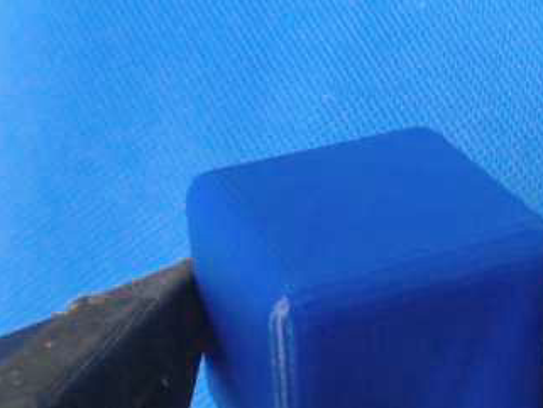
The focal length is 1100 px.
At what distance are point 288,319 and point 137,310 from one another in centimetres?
2.4

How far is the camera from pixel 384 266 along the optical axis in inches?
4.70

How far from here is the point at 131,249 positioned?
0.214 metres

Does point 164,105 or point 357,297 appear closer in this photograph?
point 357,297

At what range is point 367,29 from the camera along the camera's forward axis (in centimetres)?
22.3

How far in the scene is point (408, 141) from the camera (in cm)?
15.4

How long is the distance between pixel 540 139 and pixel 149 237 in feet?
0.258

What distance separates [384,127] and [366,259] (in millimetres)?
100

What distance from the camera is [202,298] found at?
0.148 meters

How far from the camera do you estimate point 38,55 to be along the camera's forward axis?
225mm

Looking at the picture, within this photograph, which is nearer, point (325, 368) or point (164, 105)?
point (325, 368)

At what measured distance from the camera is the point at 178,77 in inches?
8.75

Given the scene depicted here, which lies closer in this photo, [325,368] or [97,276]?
[325,368]

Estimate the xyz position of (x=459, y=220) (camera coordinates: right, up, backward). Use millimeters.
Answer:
(22, -2, -130)

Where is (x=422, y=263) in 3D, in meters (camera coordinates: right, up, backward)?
(0.017, -0.007, -0.121)

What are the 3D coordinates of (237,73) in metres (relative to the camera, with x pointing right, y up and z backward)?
(-0.007, 0.026, -0.222)

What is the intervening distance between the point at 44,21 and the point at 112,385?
12.7cm

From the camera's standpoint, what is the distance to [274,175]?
0.144m

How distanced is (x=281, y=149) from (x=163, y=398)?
0.084 metres

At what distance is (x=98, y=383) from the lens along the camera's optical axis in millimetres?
112

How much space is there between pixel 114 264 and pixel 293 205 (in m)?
0.086
